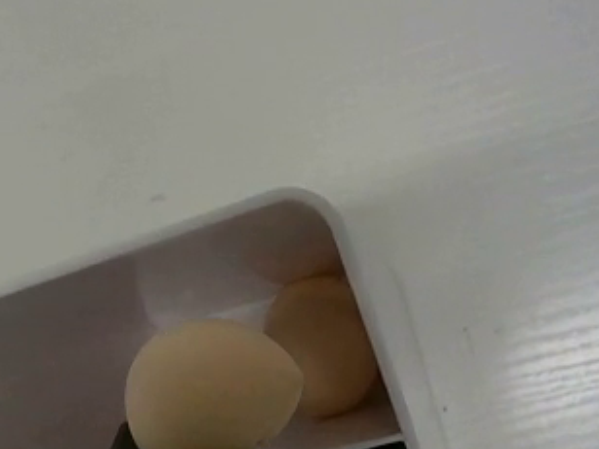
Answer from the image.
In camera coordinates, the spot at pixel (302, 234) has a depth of 14.7 centimetres.
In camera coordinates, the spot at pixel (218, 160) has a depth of 28.0 centimetres.
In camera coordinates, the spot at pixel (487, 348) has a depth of 25.4 centimetres.
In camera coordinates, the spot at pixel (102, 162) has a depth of 29.0 centimetres.
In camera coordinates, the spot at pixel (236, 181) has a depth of 27.8 centimetres.
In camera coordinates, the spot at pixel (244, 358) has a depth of 12.0 centimetres.
